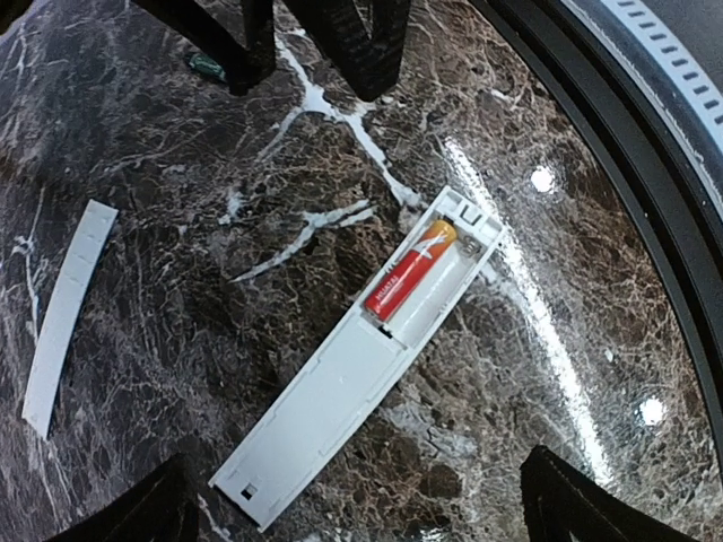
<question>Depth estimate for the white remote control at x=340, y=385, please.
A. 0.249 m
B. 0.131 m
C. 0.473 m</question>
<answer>B</answer>
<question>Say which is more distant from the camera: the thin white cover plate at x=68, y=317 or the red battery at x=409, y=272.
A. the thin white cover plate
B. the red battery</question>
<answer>A</answer>
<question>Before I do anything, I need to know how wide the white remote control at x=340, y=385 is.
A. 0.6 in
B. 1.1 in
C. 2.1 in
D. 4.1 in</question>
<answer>B</answer>
